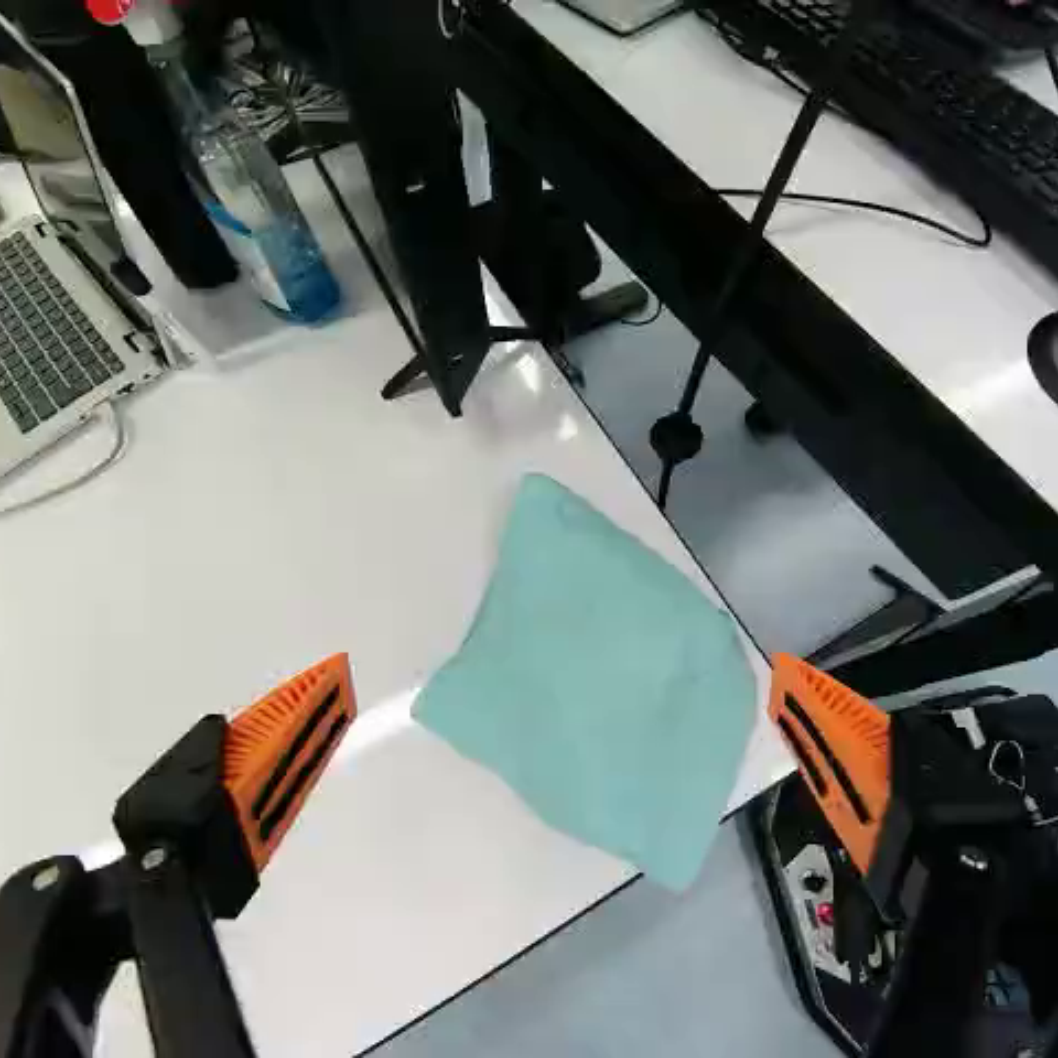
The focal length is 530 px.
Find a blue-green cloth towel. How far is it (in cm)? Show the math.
Pixel: (600, 682)
Opposite edges: (479, 613), (742, 753)
Apparent size = √((742 - 479)² + (753 - 613)²) = 298 px
Actual size ≈ 20.4 cm
Distance from the camera = focal length · actual size / apparent size = 530 · 20.4 / 298 = 36.3 cm
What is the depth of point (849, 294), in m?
0.298
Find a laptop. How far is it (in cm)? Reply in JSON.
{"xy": [1, 347], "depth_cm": 48.5}
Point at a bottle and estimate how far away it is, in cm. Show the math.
Pixel: (256, 214)
Opposite edges: (196, 166), (253, 132)
Apparent size = √((253 - 196)² + (166 - 132)²) = 66 px
Actual size ≈ 5.1 cm
Distance from the camera = focal length · actual size / apparent size = 530 · 5.1 / 66 = 41.0 cm
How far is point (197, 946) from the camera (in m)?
0.089
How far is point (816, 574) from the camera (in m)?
1.239
